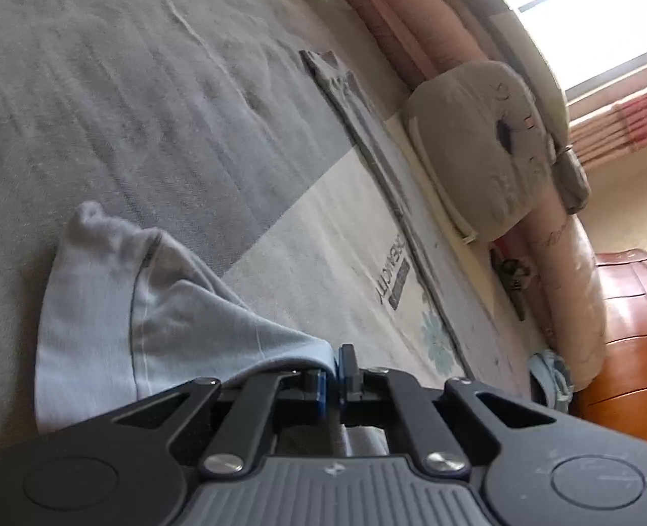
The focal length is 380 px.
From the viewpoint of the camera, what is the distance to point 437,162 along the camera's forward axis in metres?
0.551

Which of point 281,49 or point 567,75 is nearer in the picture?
point 281,49

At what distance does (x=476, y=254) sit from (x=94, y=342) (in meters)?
0.631

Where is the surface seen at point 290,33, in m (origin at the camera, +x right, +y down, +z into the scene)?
(-0.041, -0.267, 0.381)

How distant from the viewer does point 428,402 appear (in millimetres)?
83

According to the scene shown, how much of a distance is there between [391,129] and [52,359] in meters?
0.503

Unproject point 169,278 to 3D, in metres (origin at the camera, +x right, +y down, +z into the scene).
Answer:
(-0.062, 0.006, 0.143)

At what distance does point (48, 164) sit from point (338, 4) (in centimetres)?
68.3

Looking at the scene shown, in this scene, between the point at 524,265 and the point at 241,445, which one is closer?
the point at 241,445

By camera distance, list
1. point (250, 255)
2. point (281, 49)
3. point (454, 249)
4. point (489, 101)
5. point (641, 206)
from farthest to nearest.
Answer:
point (641, 206), point (489, 101), point (454, 249), point (281, 49), point (250, 255)

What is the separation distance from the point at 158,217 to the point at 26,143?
0.078 meters

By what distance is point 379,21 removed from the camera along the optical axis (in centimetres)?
68.8

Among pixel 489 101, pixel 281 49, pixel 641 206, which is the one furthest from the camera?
pixel 641 206

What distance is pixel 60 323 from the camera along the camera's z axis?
0.357ft

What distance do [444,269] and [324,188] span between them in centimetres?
23.8

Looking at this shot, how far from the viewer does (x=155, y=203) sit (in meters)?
0.174

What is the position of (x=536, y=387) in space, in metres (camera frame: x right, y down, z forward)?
(0.448, 0.262, 0.673)

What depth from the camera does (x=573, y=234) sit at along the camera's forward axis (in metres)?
0.807

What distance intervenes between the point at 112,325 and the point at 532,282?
0.978m

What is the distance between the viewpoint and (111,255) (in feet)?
0.442

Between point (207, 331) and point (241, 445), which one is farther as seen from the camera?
point (207, 331)

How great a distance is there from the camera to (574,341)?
2.893 feet

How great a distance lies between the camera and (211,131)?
0.223m
